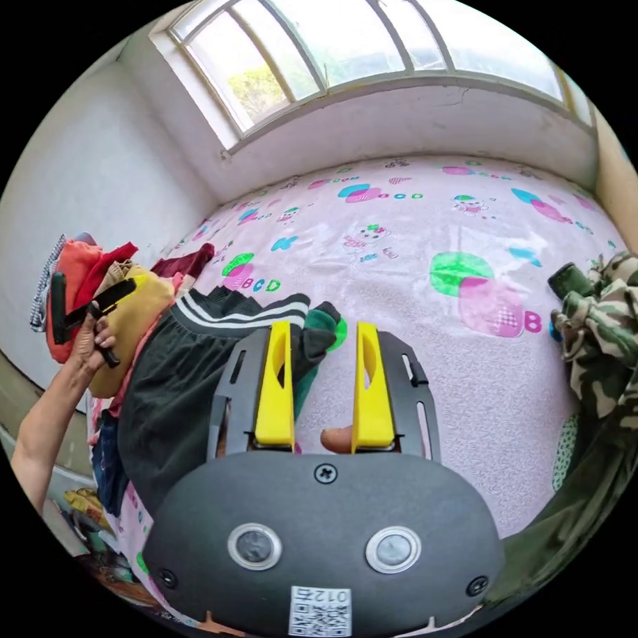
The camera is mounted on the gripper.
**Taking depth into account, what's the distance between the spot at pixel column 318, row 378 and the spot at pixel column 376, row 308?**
8 inches.

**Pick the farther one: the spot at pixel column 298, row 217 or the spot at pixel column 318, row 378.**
The spot at pixel column 298, row 217.

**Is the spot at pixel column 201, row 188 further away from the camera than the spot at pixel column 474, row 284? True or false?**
True.

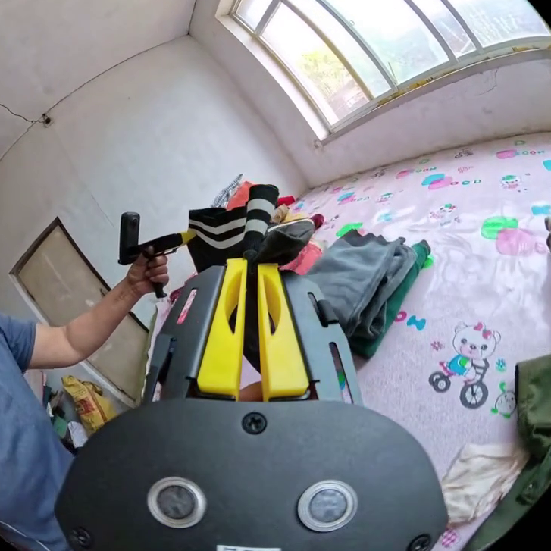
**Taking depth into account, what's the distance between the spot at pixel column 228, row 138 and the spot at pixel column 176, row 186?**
34 inches.

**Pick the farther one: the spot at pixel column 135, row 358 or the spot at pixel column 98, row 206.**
The spot at pixel column 135, row 358.

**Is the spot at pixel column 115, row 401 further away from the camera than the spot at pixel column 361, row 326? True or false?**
True.

